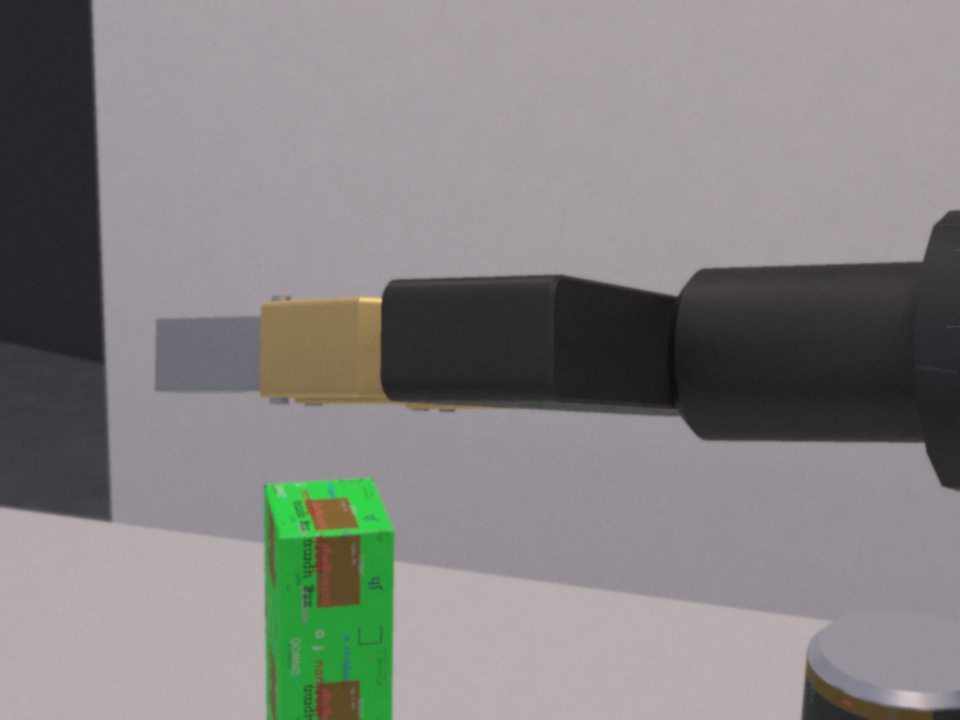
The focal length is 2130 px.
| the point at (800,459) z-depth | 1219mm |
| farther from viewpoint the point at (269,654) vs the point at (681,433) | the point at (681,433) |
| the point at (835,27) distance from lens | 1134mm |
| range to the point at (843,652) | 793mm |
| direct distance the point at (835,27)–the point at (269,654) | 530mm |
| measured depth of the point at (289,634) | 736mm |
